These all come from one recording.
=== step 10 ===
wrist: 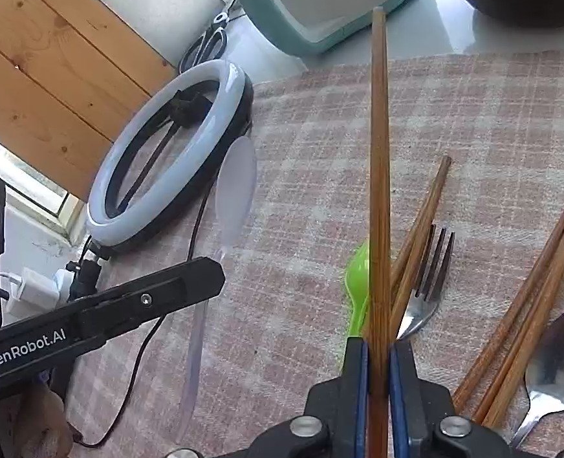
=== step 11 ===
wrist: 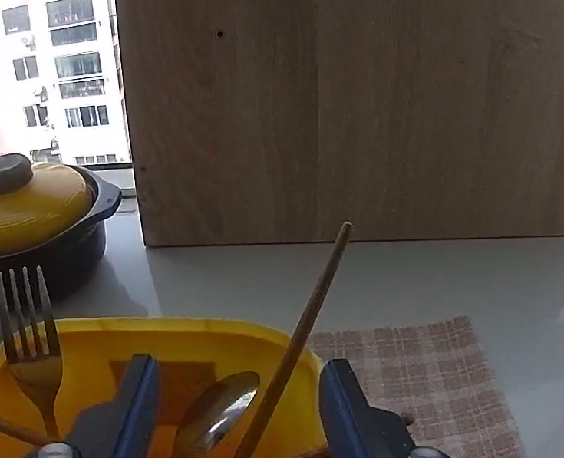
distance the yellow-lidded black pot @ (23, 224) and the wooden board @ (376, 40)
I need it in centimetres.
approx 34.1 centimetres
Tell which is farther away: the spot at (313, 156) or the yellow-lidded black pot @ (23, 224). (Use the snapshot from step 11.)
The spot at (313, 156) is further.
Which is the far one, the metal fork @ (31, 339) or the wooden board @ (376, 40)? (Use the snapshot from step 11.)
The wooden board is further away.
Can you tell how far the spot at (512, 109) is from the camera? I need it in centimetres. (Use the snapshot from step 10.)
Somewhere near 21.0 centimetres.
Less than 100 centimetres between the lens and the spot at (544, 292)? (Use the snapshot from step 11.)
Yes.
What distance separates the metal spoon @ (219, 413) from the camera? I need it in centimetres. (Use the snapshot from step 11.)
Looks like 18.5 centimetres.
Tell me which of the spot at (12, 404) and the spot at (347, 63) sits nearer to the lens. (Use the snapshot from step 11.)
The spot at (12, 404) is closer to the camera.
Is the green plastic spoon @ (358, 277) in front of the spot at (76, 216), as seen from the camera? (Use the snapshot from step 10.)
Yes.
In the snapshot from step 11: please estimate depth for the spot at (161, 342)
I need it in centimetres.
It's 19.2 centimetres away.
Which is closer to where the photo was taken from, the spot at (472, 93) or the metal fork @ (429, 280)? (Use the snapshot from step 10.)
The metal fork @ (429, 280), by the look of it.
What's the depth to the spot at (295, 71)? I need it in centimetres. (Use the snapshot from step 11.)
The depth is 39.8 centimetres.
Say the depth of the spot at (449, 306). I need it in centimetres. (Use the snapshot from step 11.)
Looks like 40.2 centimetres.
